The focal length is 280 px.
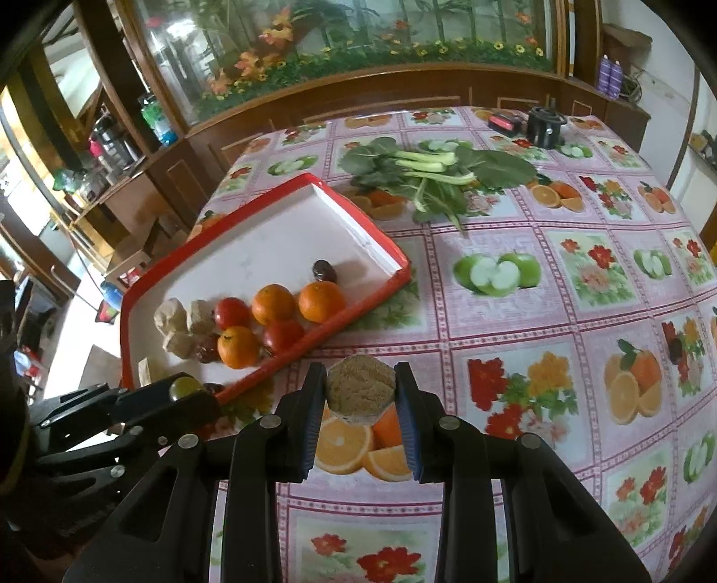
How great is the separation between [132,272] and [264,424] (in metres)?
1.754

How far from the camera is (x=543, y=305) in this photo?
197 mm

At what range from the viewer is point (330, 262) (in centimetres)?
26.4

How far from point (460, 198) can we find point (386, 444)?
0.254 m

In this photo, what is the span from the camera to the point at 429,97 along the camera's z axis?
89.4 cm

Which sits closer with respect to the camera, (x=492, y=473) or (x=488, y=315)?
(x=492, y=473)

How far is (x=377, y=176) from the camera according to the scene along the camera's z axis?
1.008 ft

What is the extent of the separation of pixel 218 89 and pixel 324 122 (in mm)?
855

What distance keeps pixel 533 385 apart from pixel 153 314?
39.4 centimetres

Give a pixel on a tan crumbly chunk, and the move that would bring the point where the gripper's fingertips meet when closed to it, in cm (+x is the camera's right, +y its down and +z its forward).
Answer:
(361,391), offset (0.1, -0.1, -2.6)

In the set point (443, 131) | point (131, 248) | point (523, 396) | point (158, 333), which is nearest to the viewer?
point (523, 396)

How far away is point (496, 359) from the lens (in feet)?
0.611

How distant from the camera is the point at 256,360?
8.39 inches

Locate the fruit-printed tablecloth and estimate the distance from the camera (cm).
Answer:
(560, 287), 20.1 cm

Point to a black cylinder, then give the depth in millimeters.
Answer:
(544, 125), 289 millimeters

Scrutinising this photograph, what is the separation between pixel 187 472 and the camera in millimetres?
52

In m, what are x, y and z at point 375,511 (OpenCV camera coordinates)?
(0.013, 0.145, 0.147)

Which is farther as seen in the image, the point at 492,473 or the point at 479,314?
the point at 479,314

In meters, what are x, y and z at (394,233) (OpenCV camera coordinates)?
(0.039, -0.066, 0.273)

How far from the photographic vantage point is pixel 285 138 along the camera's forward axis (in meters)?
0.454
